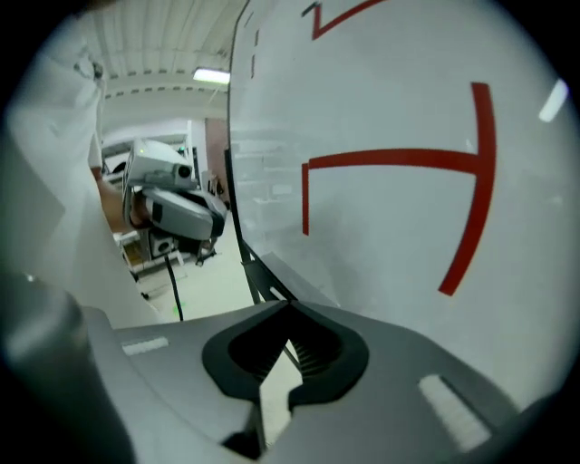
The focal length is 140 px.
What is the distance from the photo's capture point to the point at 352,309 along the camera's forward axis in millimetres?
127

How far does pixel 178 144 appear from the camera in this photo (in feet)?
5.257

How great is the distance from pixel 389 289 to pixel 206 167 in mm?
5601

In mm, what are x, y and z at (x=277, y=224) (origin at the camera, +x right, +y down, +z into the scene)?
(-22, -11, 221)

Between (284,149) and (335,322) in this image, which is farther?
(284,149)

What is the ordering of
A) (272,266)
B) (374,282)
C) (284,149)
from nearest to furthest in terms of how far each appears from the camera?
(374,282) < (284,149) < (272,266)

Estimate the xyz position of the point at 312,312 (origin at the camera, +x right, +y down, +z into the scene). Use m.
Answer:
(0.015, 0.059, 0.091)

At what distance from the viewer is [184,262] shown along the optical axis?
1.742 meters

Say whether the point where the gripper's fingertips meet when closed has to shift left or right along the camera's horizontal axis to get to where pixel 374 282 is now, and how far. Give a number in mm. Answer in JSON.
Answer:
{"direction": "right", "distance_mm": 77}

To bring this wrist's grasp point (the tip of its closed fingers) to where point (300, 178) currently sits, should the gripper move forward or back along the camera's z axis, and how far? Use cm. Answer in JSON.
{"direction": "forward", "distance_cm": 4.1}

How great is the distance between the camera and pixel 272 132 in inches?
6.68

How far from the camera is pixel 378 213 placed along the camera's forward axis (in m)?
0.088

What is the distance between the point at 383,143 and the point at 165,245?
0.256 meters

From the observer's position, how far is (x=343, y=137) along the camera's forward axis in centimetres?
9.2

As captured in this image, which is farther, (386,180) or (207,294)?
(207,294)

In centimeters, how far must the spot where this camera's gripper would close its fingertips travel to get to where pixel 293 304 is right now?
1.1

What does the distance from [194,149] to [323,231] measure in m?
5.326

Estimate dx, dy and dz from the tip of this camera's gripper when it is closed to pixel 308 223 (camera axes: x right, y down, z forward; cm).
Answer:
(2.7, -6.2, 5.0)

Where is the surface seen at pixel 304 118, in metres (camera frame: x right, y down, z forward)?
(0.013, -0.116, 0.117)

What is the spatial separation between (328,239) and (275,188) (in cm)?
11.6

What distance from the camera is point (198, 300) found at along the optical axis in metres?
1.189

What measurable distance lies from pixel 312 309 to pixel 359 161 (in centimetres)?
11.6

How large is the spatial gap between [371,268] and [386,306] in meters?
0.038

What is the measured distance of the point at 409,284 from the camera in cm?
7.6

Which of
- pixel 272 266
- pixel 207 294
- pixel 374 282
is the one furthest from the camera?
pixel 207 294

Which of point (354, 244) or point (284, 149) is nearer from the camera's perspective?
point (354, 244)

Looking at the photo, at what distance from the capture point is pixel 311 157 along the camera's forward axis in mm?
126
